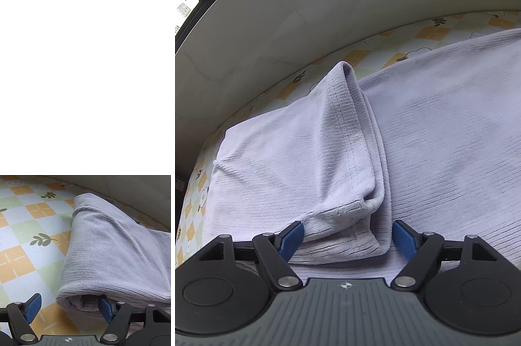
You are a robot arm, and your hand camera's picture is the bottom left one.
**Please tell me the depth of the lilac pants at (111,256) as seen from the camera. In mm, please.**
Somewhere near 172 millimetres.

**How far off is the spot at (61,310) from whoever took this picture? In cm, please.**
Approximately 18.5 centimetres.

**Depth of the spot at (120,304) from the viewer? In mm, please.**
104 millimetres or so.

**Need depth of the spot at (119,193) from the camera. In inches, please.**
18.1 inches.

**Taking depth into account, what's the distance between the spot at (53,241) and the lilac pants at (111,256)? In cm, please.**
12.7 centimetres or so.

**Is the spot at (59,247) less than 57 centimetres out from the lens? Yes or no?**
yes

